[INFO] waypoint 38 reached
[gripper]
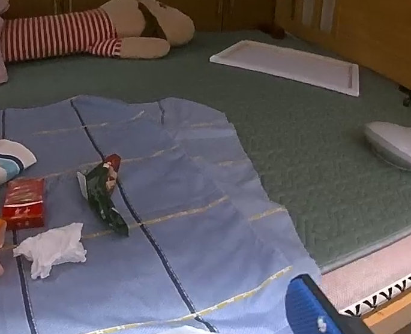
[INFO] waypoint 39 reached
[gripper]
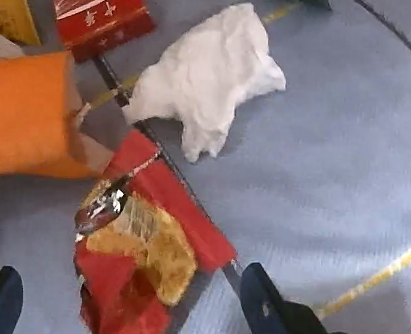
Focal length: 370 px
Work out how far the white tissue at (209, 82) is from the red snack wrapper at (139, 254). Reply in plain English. Just about 9 centimeters.
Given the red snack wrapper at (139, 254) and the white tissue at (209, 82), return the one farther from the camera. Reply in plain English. The white tissue is farther.
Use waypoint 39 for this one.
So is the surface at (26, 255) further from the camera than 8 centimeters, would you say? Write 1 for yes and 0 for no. 1
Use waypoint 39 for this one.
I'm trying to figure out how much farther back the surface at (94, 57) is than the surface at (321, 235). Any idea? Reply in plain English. 5 centimeters behind.
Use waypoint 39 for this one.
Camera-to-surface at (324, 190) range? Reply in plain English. Close to 17 centimeters.
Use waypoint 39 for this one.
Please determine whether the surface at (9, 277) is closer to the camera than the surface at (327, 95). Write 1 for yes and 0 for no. 1
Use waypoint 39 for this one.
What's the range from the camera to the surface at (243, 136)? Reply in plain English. About 19 centimeters.
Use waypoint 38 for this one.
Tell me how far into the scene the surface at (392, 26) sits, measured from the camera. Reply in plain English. Roughly 117 centimeters from the viewpoint.
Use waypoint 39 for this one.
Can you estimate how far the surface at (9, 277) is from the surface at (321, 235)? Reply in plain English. Just about 13 centimeters.
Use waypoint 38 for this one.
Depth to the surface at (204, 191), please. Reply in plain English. The depth is 54 centimeters.
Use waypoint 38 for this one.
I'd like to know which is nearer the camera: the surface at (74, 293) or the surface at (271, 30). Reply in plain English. Looks like the surface at (74, 293).
